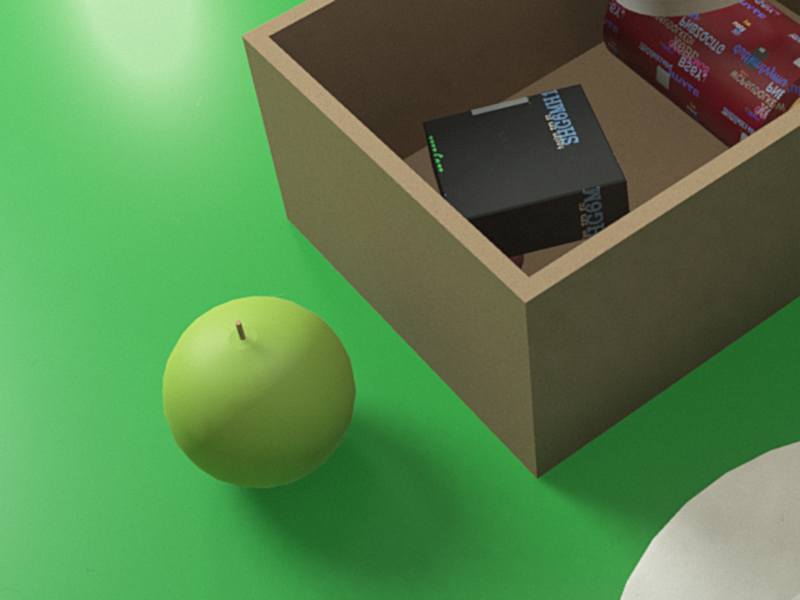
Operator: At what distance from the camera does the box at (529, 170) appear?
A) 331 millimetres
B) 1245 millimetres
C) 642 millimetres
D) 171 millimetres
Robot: C
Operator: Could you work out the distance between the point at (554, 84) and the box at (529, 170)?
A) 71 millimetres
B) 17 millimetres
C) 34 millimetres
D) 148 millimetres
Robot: D
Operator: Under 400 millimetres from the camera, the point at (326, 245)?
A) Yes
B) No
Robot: B
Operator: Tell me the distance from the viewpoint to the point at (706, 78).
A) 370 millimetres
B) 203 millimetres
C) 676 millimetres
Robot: C
